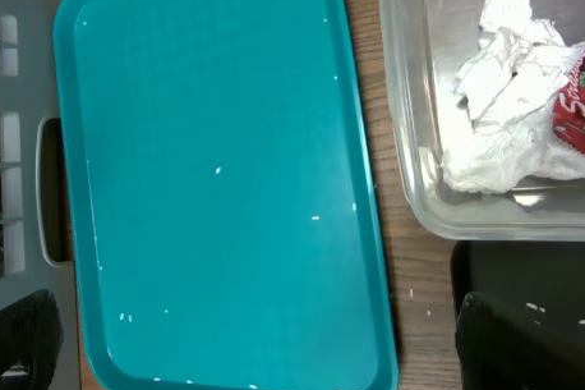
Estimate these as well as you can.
Input: What distance along the pointing axis separates the jaws from the smooth teal tray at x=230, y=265? Give it in meters. Answer in JSON.
Output: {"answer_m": 0.212}
Input: The gripper must shift which way to line up with the smooth teal tray, left or right? Answer in JSON.
Output: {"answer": "left"}
